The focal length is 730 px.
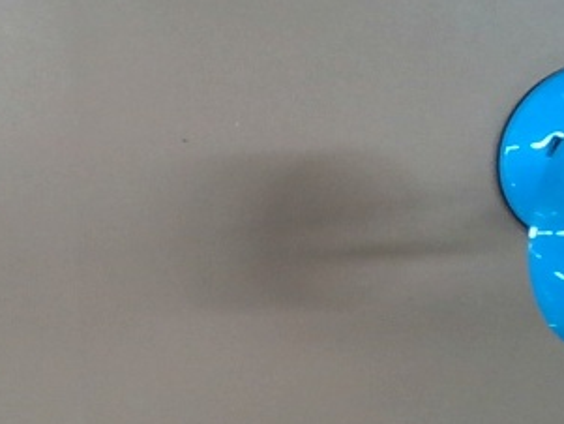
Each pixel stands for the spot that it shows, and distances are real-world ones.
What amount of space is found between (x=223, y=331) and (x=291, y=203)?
11.7cm

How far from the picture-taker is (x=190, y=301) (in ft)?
1.906

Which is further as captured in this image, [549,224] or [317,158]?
[317,158]

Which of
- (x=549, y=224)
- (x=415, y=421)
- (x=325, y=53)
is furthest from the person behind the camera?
(x=415, y=421)

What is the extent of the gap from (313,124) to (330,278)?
4.86 inches

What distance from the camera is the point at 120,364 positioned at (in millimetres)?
583

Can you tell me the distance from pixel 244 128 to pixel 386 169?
0.115 m

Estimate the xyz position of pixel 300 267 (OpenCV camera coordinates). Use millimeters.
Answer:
(13, 44, 588)

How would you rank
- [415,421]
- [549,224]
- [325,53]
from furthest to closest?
[415,421]
[325,53]
[549,224]

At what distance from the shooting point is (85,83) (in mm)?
537

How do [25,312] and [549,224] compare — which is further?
[25,312]

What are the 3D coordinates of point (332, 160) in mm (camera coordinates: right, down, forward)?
(37, -39, 576)

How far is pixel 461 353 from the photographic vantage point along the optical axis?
0.622m

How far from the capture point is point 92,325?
0.573 meters

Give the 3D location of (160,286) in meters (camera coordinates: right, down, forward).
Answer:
(-0.098, 0.060, 0.575)

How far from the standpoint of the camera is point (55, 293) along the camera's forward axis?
22.20 inches

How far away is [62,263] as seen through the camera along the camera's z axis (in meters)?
0.560

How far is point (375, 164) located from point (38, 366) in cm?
31.7

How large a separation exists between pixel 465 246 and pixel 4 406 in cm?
39.9

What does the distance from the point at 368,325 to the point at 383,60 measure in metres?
0.209

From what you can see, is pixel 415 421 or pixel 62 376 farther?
pixel 415 421

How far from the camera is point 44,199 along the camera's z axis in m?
0.549

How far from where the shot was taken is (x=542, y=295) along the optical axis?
14.11 inches
